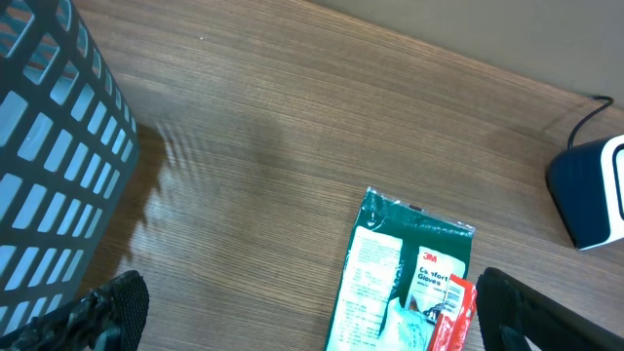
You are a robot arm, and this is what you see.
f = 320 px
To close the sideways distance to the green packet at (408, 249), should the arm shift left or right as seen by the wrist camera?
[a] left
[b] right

[b] right

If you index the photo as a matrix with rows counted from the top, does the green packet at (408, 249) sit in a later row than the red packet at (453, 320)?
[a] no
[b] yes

[a] no

